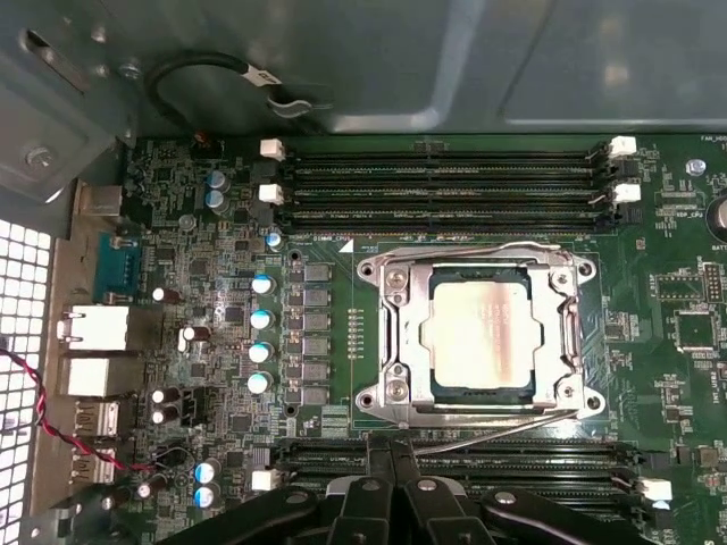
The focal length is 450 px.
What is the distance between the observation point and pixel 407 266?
0.191 metres

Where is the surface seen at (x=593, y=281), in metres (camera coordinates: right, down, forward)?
(0.099, 0.001, 0.193)

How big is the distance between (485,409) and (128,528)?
15.5 centimetres

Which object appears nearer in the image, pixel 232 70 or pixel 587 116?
pixel 232 70

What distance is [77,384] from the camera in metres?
0.166

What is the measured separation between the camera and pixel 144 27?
0.139m

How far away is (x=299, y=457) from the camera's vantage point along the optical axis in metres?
0.182

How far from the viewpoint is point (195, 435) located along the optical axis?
0.189 m

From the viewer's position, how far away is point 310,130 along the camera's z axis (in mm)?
206

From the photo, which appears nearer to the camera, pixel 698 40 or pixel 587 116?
pixel 698 40

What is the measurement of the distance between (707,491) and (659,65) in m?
0.166

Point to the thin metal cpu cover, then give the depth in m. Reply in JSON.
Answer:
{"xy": [399, 341], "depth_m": 0.187}

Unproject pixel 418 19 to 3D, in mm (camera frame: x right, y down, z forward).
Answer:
(17, -81, 140)

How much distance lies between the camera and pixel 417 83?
174 mm

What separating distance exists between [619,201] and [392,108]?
0.102 metres

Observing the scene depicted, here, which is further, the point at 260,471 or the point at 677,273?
the point at 677,273

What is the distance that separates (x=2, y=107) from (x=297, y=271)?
11.2cm

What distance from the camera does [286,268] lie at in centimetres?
19.8
